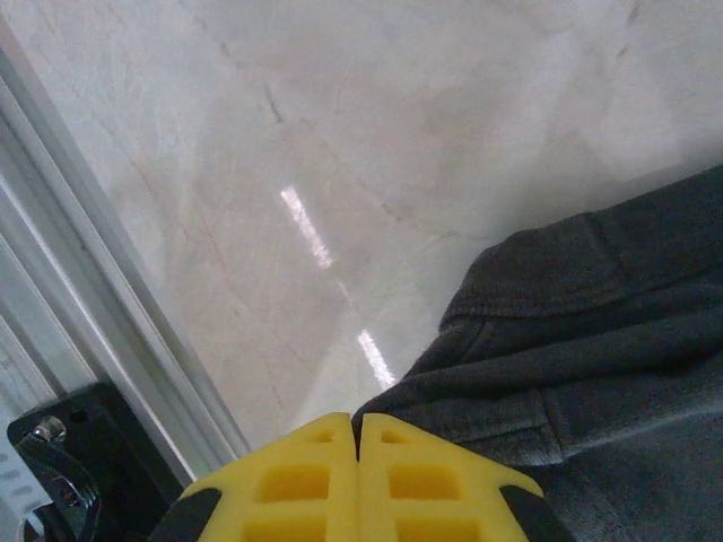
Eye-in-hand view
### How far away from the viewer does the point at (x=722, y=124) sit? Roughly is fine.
~5 in.

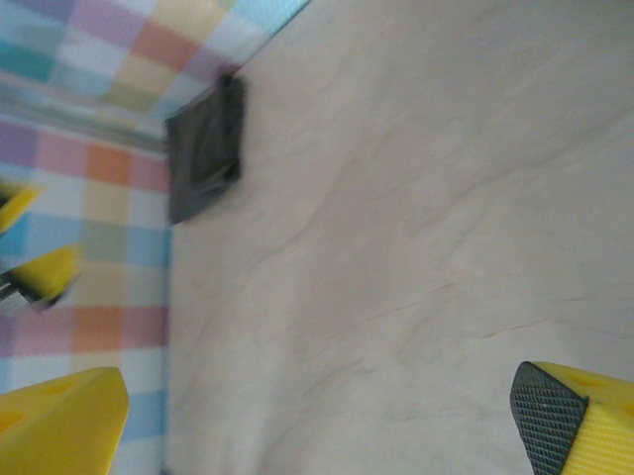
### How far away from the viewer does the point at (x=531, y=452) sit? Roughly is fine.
~3 in.

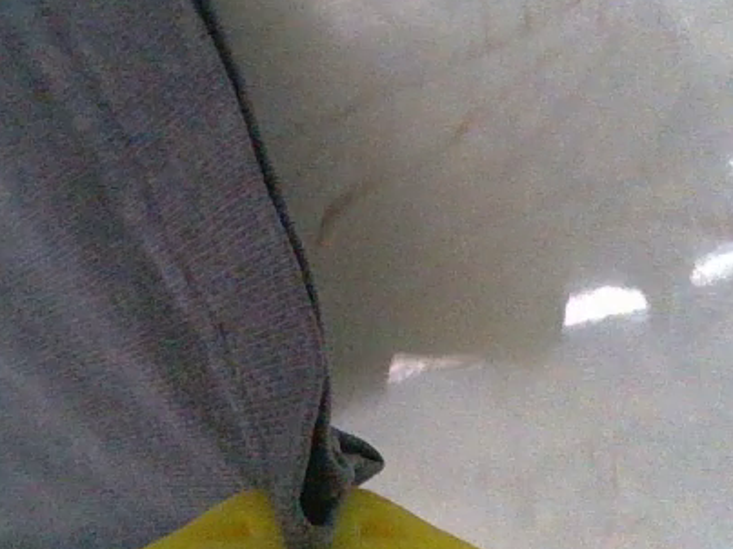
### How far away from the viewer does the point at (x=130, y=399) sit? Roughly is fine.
~5 in.

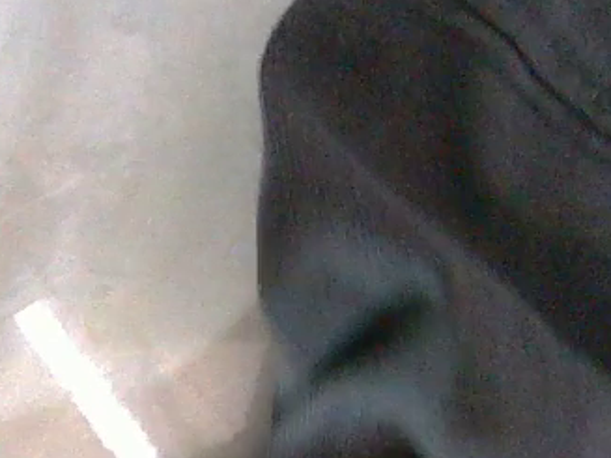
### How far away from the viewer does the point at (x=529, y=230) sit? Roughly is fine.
~5 in.

